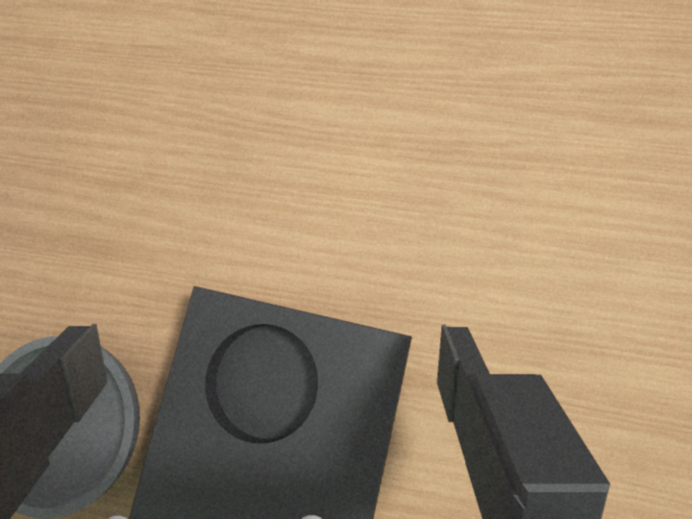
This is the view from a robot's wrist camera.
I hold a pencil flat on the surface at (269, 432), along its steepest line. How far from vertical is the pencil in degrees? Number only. 90
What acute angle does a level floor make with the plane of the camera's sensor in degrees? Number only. 13
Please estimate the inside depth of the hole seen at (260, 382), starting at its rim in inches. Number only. 0.4
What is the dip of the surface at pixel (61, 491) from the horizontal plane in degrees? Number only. 54
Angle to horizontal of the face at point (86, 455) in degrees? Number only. 0
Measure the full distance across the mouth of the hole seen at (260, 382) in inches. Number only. 1.7
